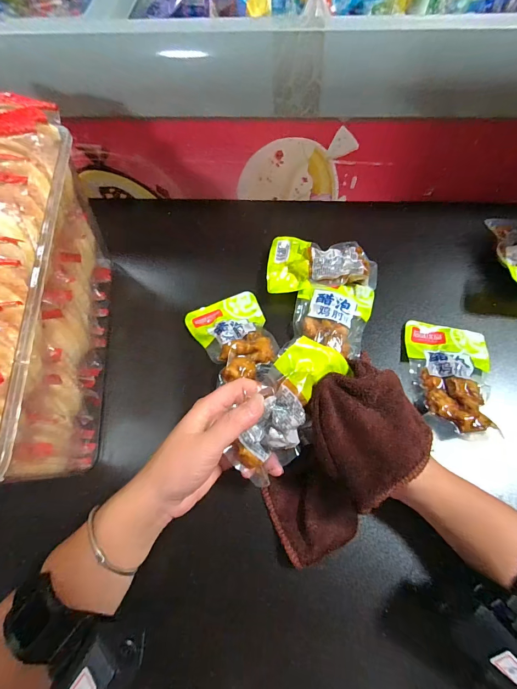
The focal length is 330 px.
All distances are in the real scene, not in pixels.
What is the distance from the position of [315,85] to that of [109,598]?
453 millimetres

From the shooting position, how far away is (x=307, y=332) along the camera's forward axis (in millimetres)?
332

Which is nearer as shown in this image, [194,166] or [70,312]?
[70,312]

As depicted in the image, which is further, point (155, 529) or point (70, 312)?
point (70, 312)

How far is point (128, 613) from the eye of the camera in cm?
34.1

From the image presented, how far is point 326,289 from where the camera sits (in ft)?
1.18

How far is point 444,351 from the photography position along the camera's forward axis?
337mm

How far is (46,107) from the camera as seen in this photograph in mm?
257

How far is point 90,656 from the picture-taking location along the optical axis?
0.19m

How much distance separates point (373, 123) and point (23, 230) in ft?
1.16

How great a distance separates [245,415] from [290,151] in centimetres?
31.5

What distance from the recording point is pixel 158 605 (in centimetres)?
34.7

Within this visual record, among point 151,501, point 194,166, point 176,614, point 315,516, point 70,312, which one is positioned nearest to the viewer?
point 151,501

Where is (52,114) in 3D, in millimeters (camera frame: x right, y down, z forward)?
(-164, -184, 261)

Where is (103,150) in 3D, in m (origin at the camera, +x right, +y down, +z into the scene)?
(-0.187, -0.234, 0.394)

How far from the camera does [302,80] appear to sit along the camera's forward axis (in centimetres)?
30.1

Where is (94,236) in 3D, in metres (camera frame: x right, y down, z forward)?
(-0.184, -0.122, 0.366)

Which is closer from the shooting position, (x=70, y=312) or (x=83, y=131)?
(x=70, y=312)

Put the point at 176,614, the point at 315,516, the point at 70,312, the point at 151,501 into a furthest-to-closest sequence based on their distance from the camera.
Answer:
the point at 176,614
the point at 70,312
the point at 315,516
the point at 151,501

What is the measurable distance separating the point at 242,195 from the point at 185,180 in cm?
7.6

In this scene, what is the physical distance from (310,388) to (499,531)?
157 mm

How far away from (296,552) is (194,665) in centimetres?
19.4

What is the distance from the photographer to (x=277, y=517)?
0.28 meters
